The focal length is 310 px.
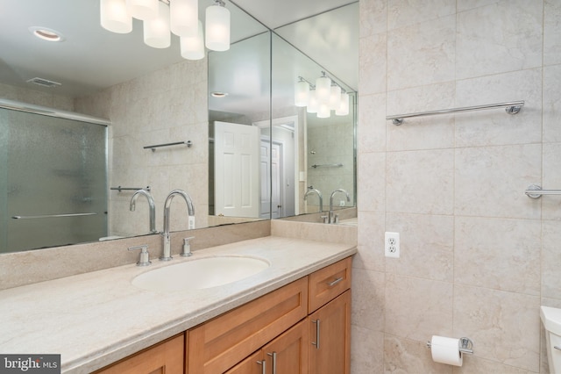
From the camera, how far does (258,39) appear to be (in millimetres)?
2201

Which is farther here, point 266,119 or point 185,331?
point 266,119

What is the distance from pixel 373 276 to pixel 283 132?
115cm

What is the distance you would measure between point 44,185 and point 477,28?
1.94m

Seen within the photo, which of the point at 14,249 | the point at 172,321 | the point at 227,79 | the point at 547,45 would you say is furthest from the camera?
the point at 227,79

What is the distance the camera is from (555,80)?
50.8 inches

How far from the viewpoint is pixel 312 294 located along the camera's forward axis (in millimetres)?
1371

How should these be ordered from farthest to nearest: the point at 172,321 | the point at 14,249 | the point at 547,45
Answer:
1. the point at 547,45
2. the point at 14,249
3. the point at 172,321

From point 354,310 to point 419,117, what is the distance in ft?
3.68

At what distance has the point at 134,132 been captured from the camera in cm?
133

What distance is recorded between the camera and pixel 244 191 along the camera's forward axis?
6.91 ft

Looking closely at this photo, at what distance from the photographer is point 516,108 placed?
1348 mm

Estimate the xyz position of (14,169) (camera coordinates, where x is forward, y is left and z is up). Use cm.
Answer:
(98, 85, 6)

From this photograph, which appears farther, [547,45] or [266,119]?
[266,119]

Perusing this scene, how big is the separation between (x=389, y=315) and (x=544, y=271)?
728 millimetres

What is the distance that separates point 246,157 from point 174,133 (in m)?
0.67

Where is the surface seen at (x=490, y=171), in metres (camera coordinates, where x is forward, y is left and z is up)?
(1.42, -0.97, 0.07)

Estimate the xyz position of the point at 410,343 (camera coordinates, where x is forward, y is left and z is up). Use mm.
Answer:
(1605, -684, -822)

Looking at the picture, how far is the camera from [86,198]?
1.17m

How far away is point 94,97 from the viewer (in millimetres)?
1188

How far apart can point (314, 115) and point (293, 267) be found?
119cm

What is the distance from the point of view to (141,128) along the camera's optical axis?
4.50 ft

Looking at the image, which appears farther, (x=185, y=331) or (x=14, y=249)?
(x=14, y=249)
